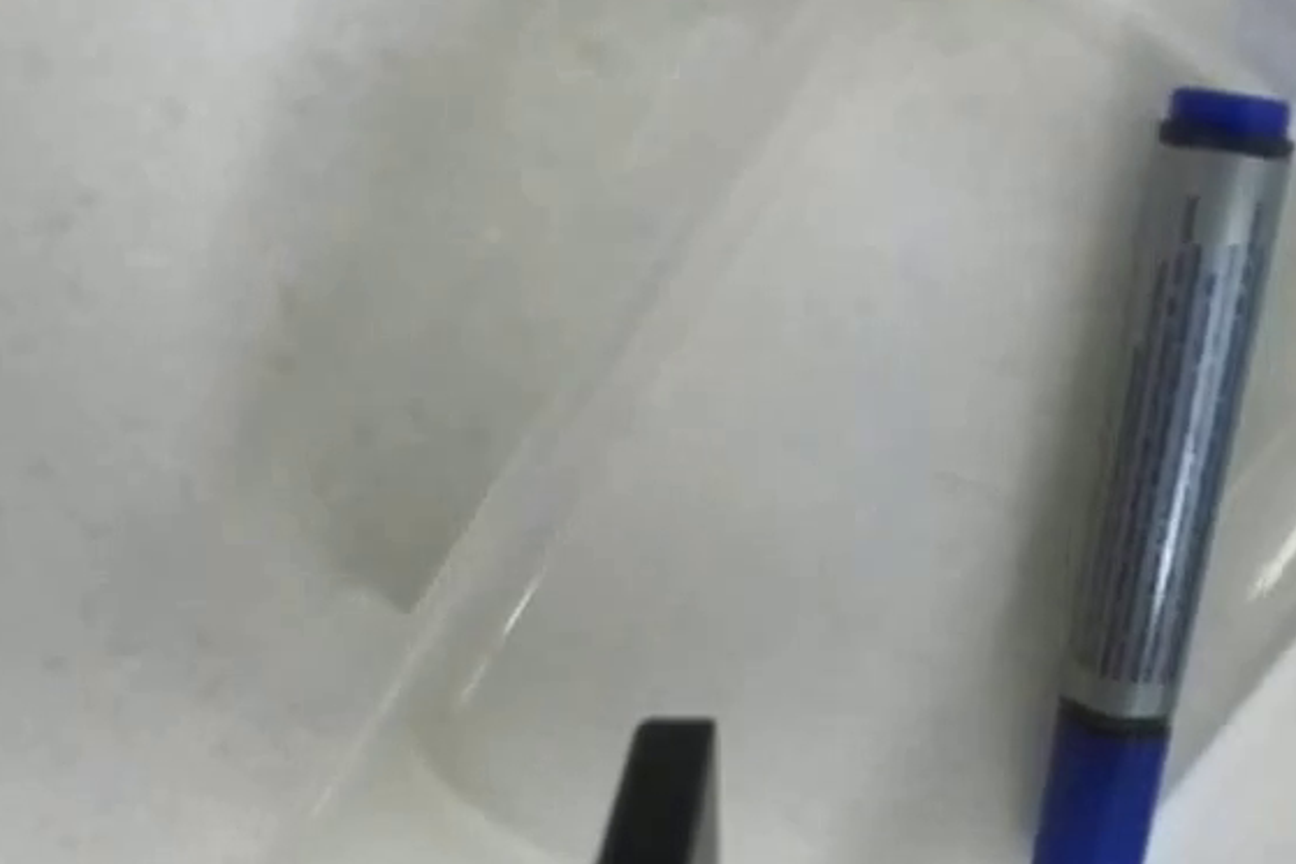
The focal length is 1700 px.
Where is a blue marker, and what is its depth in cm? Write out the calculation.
Position in the image: (1155, 506)
Edge pixels: (1100, 504), (1214, 526)
Size in the image = sqrt((1214 - 1100)^2 + (526 - 504)^2) = 116 px
Real size: about 1.7 cm
Depth = focal length * real size / size in the image = 1700 * 1.7 / 116 = 24.9 cm
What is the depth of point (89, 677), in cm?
27.3
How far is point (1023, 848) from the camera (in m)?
0.283
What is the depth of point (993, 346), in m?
0.258
